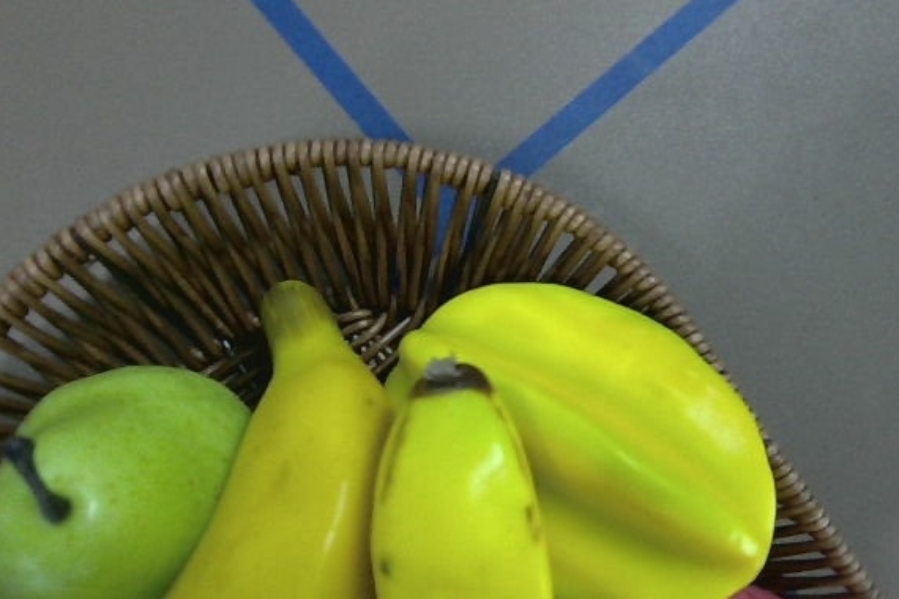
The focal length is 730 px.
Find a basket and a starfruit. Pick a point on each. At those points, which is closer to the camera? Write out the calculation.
Basket: at (393, 226), depth ≈ 20.8 cm
Starfruit: at (645, 446), depth ≈ 15.1 cm
Depths: 15.1 < 20.8
Closer to the camera: starfruit
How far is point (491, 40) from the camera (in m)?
0.24
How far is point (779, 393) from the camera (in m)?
0.25
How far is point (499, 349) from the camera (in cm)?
16.3
